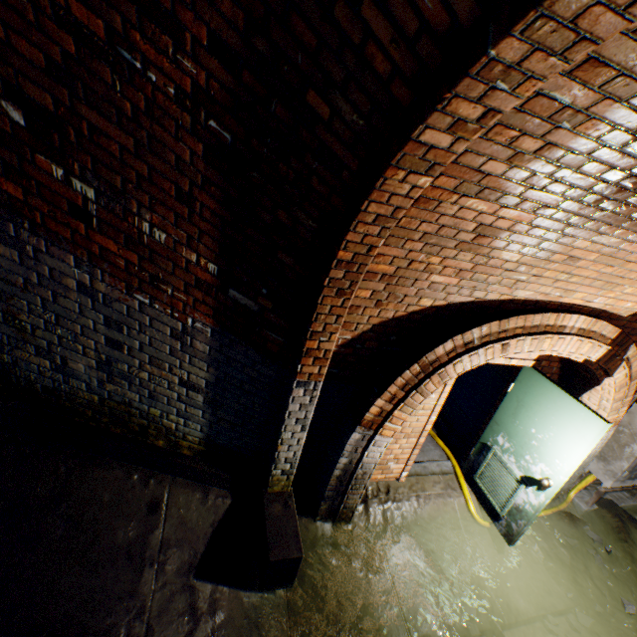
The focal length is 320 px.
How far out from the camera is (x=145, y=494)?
2.96 meters

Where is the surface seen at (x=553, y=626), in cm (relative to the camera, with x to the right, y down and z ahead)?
(278, 364, 376)

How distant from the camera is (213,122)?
179 centimetres

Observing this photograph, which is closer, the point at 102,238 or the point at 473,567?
the point at 102,238

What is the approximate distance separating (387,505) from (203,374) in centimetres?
307

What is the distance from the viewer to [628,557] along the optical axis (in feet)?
14.7

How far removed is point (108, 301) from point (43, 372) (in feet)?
2.78

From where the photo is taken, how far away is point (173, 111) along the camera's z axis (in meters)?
1.76

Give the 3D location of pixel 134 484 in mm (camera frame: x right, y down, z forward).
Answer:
(-1695, 1529, 2939)

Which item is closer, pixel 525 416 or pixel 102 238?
pixel 102 238

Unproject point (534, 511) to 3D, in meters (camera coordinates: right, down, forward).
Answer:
(2.60, 2.32, 3.83)

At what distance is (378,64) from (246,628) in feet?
14.0

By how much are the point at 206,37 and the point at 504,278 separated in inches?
105

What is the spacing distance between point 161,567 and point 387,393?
2.51 m

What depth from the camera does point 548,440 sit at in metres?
3.77

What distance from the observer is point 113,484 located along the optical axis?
284 cm

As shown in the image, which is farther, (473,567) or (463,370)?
(473,567)

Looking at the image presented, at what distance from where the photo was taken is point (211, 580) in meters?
2.95

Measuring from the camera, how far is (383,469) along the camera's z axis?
14.5ft

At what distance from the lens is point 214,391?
2.99 meters

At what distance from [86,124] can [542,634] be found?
648cm

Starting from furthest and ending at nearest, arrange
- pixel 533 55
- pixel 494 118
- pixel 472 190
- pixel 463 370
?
1. pixel 463 370
2. pixel 472 190
3. pixel 494 118
4. pixel 533 55

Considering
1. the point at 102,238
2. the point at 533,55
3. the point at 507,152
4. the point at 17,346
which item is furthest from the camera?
the point at 17,346
